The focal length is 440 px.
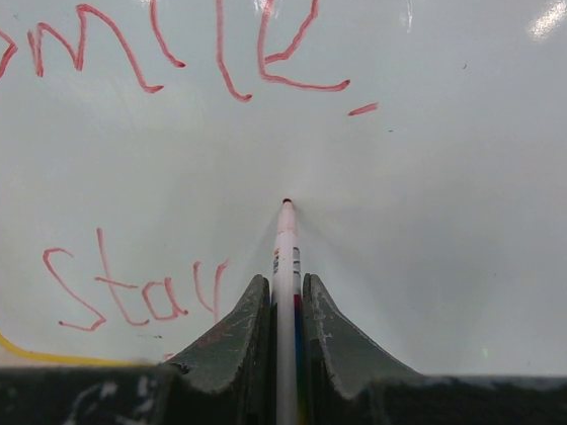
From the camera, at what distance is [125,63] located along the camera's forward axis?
0.183 meters

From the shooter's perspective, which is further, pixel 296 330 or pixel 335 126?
pixel 335 126

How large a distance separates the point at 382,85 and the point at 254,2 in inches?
2.27

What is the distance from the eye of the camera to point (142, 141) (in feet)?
0.653

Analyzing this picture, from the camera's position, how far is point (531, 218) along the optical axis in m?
0.190

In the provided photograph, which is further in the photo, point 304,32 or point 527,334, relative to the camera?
point 527,334

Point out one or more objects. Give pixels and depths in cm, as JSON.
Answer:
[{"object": "marker", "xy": [286, 244], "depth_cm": 16.4}]

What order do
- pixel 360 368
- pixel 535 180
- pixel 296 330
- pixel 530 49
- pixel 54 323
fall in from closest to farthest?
pixel 360 368 < pixel 296 330 < pixel 530 49 < pixel 535 180 < pixel 54 323

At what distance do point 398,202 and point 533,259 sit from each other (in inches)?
2.80

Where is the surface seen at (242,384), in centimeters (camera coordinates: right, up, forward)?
(-0.6, -2.6, 6.6)

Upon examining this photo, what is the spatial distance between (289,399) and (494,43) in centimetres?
14.5

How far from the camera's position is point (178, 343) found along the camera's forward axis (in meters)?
0.259

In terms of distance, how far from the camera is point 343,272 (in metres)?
0.218

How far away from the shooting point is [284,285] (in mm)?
136

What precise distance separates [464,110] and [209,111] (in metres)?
0.105

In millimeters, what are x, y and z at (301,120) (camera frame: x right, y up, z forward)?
(8, 38, 184)

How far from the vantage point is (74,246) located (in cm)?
23.4

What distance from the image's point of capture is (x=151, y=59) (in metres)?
0.181
